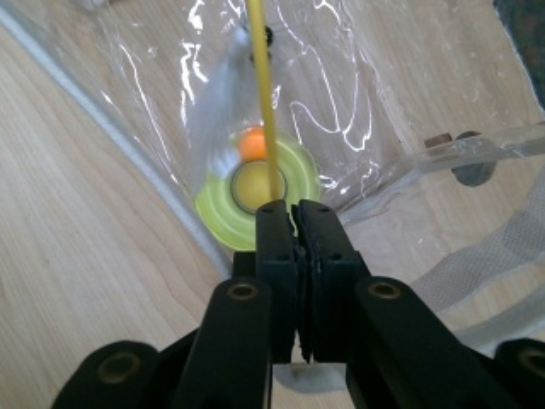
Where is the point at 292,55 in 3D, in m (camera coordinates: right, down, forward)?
(0.016, -0.122, 0.304)

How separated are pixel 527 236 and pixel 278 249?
128 millimetres

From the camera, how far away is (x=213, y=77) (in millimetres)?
292

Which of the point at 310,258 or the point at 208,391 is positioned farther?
the point at 310,258

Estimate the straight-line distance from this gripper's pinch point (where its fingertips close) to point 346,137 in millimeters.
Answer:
219

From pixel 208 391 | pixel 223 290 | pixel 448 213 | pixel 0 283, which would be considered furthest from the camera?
pixel 448 213

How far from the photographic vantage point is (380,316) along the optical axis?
0.066 m

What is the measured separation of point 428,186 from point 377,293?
28.5 centimetres

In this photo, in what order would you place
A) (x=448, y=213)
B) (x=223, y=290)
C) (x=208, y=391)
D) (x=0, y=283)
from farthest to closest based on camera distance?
(x=448, y=213)
(x=0, y=283)
(x=223, y=290)
(x=208, y=391)

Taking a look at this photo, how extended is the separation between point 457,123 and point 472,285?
232mm

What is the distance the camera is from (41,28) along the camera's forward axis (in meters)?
0.269

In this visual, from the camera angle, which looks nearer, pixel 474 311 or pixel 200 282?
pixel 200 282

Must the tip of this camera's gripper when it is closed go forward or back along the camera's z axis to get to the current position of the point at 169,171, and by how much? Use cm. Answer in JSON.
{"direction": "forward", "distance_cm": 17.4}

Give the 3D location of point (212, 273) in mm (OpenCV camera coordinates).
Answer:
(-48, 55, 294)

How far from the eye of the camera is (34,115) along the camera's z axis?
0.879 feet

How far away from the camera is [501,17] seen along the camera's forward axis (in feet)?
1.122

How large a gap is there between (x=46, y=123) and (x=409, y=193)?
0.298 m

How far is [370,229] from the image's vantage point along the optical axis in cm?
32.0

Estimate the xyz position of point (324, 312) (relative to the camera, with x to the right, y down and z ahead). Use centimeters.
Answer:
(1.1, 2.4, 8.2)

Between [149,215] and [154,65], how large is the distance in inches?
4.59

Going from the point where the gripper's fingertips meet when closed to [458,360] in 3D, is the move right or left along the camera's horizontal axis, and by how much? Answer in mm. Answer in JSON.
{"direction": "right", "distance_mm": 22}

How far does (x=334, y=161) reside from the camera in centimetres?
31.2

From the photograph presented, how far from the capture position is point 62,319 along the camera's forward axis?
27.3 cm

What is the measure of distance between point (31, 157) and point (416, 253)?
1.053ft

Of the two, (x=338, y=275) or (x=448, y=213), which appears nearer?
(x=338, y=275)

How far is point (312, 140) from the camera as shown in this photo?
1.011 feet

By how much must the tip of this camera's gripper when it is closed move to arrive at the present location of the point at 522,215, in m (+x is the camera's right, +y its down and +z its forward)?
(0.105, -0.002, 0.054)
